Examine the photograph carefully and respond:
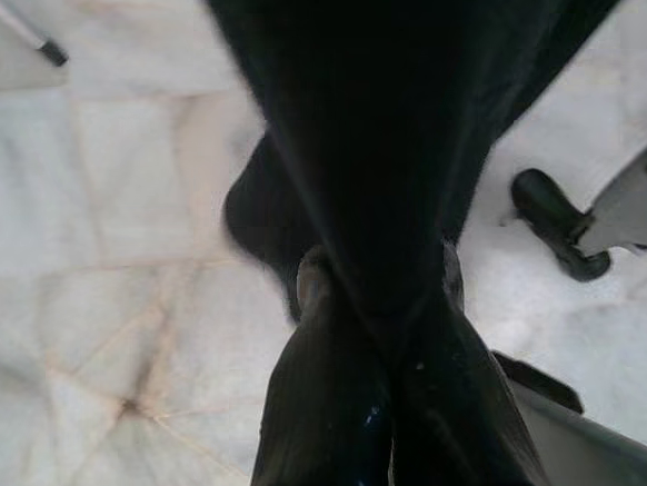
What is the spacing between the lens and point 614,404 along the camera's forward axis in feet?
2.074

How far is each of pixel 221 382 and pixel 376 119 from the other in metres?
0.646

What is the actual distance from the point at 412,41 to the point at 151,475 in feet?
2.467

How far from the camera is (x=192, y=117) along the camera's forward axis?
0.670 meters

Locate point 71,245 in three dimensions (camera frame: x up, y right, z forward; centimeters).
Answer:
(-0.4, -37.8, 67.3)

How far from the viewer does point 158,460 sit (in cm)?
66.0

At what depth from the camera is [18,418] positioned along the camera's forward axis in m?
0.670

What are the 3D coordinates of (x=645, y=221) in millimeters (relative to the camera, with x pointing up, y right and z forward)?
(20, 298, 398)

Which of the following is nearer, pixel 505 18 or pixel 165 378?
pixel 505 18

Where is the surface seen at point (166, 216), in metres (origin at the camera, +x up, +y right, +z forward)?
(0.040, -0.234, 0.668)

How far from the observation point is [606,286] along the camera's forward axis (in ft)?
2.100

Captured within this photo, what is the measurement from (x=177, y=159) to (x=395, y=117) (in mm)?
645

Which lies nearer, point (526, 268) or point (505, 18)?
point (505, 18)

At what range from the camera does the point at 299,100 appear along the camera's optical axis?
78 mm

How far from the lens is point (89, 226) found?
0.673 meters

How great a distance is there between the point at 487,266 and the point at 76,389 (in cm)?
63.9

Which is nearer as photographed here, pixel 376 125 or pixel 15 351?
pixel 376 125

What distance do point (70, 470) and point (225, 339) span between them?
305 mm

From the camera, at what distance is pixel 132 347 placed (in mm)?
666

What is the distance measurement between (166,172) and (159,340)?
251mm

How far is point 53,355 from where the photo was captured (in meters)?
0.670
